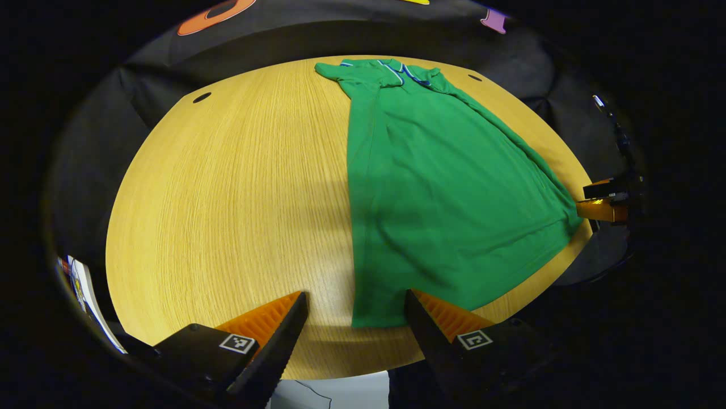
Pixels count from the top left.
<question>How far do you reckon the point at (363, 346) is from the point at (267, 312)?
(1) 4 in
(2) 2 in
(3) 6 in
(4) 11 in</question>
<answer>(1) 4 in</answer>
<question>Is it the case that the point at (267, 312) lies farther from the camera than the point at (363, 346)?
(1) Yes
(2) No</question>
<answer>(2) No</answer>
